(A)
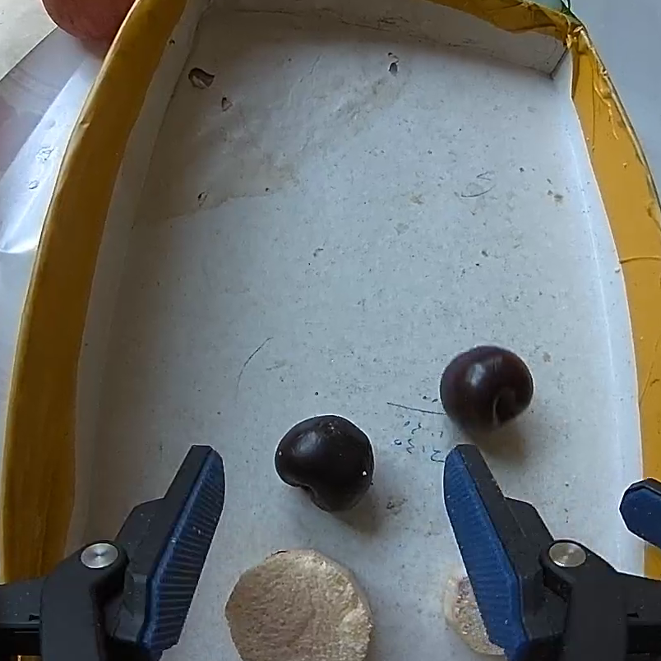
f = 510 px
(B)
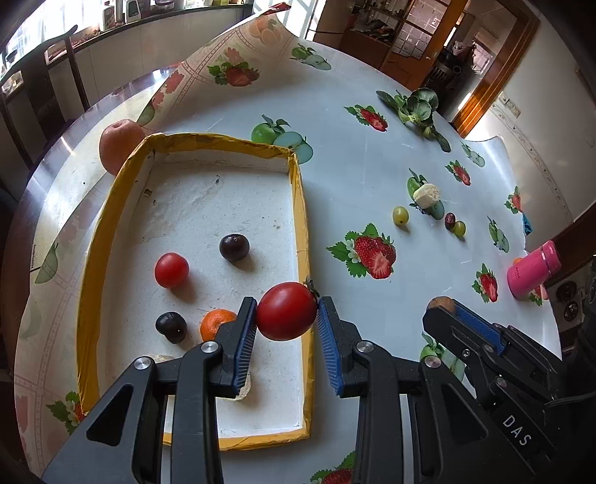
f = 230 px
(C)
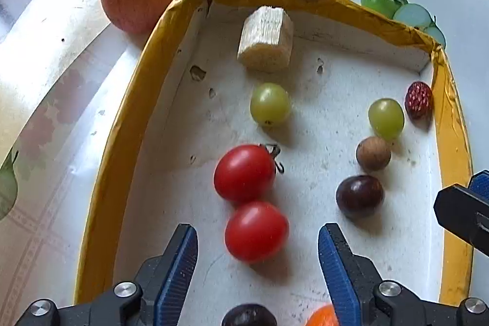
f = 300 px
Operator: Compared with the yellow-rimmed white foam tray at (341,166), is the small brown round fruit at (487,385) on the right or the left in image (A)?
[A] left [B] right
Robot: [B]
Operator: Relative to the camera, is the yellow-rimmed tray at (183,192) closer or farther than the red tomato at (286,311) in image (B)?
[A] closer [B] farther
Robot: [B]
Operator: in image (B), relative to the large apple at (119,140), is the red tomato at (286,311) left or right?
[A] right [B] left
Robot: [A]
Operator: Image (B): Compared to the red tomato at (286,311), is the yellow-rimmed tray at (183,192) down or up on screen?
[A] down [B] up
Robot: [B]
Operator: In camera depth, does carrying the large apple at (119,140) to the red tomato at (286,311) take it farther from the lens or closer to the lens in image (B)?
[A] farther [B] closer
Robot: [B]
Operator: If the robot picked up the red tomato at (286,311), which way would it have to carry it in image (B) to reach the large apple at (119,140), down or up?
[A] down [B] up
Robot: [B]
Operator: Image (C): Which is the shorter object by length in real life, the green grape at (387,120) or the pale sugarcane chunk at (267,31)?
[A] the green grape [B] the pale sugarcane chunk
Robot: [A]
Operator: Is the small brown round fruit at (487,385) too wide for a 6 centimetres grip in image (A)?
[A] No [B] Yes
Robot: [A]
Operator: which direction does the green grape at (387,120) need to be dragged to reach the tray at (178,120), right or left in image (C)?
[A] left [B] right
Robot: [A]
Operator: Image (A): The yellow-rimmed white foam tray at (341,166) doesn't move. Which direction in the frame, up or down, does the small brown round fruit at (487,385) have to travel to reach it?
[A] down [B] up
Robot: [B]
